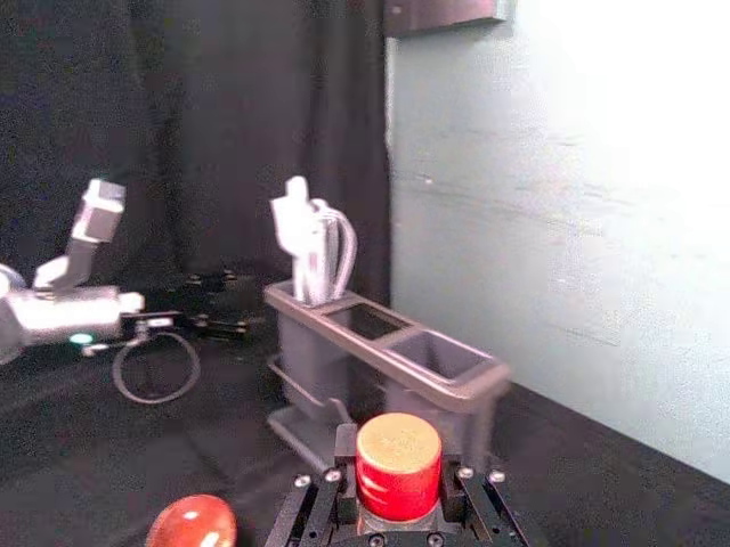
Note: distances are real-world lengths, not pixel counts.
The estimated distance from pixel x=358, y=180 to pixel x=463, y=100 is 292 mm.
Relative to the camera, pixel x=136, y=197 sits at a depth of 840 mm.
From where the picture was taken, pixel x=358, y=180 is about 1036 mm away.
From pixel x=136, y=197 to pixel x=633, y=432 it is 991 mm.
distance from pixel x=226, y=419 to pixel x=224, y=455 is roughly 54 mm
Between pixel x=224, y=455 and pixel x=463, y=100, the more distant from the lens is pixel x=463, y=100.
